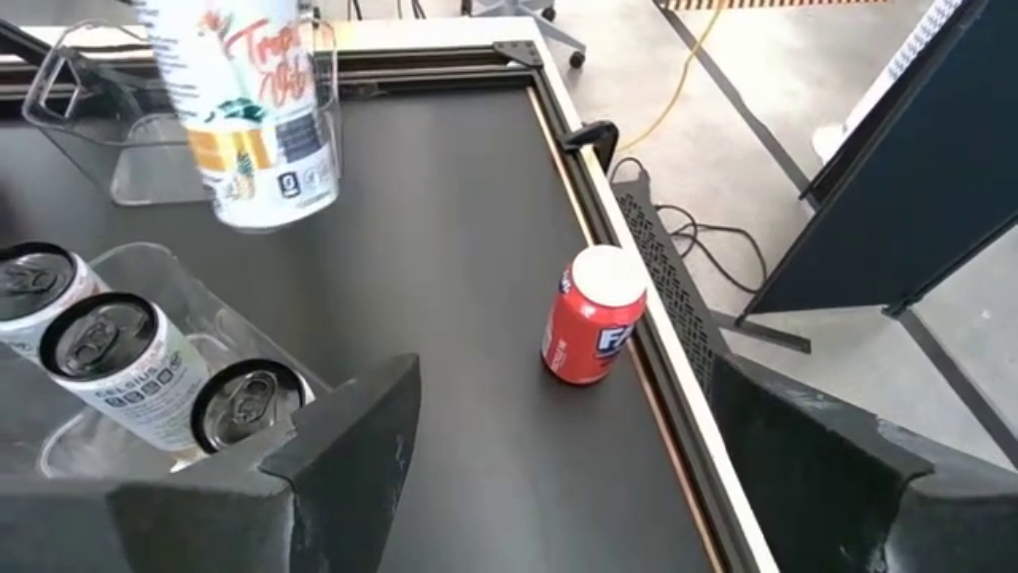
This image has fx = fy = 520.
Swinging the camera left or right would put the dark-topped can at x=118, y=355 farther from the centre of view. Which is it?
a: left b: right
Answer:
b
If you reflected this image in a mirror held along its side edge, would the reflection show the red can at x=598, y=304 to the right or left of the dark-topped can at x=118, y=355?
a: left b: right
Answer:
a
